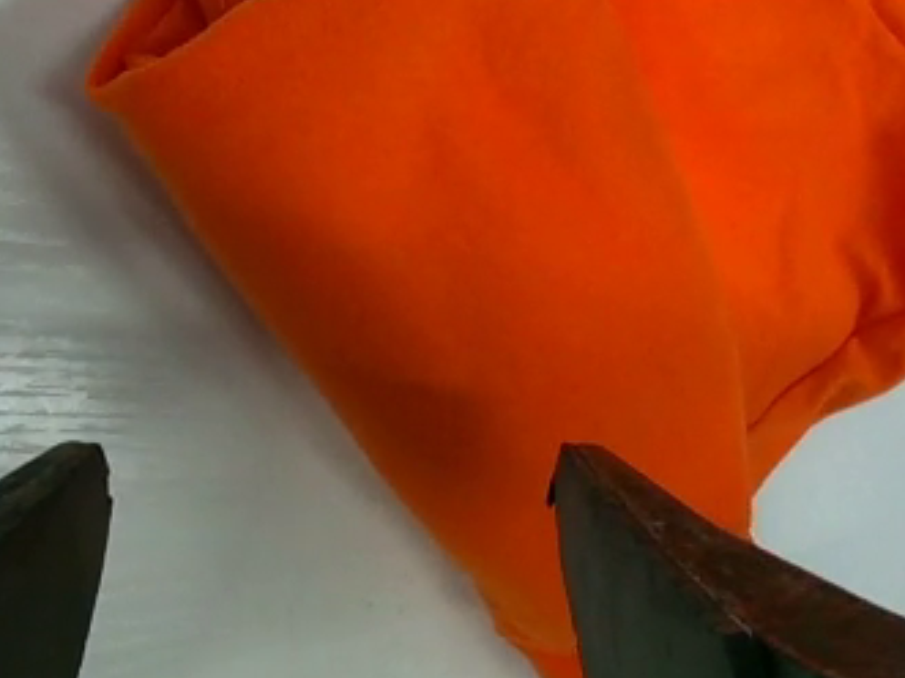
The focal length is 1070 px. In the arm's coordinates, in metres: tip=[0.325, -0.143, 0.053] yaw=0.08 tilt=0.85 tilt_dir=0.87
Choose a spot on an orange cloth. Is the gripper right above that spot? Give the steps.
Orange cloth: pixel (523, 23)
Going straight down, the gripper lands at: (168, 374)
Offset right in the picture ≈ 0.053 m
Offset up in the picture ≈ 0.057 m
Picture right, in the arm's axes = (cos(yaw), sin(yaw)) = (cos(0.08), sin(0.08)) = (0.997, 0.080)
Picture up, in the arm's axes = (-sin(yaw), cos(yaw)) = (-0.080, 0.997)
Move = offset right * picture right + offset up * picture up = 0.053 * (0.997, 0.080) + 0.057 * (-0.080, 0.997) = (0.048, 0.061) m
Target = tip + move = (0.325, -0.143) + (0.048, 0.061) = (0.373, -0.082) m
Distance to move = sqrt(0.048^2 + 0.061^2) = 0.078 m
Lined up (within 0.02 m)? 0.078 >= 0.02, so no
